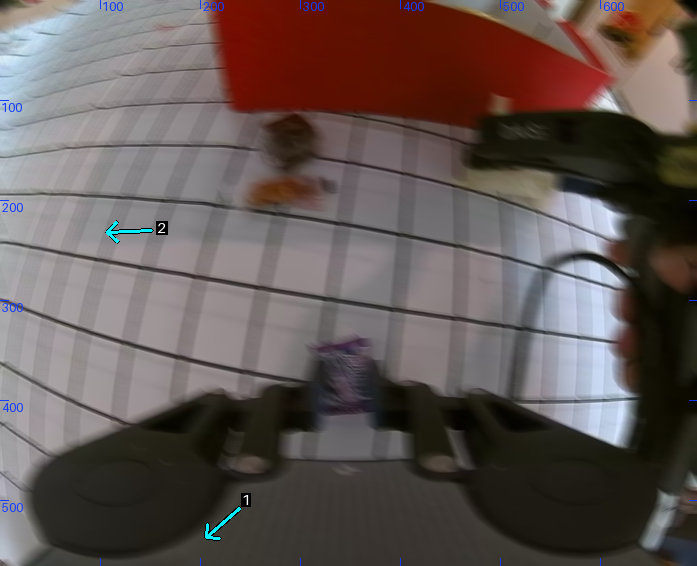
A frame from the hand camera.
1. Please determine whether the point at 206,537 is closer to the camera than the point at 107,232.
Yep.
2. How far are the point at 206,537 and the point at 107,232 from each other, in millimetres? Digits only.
210
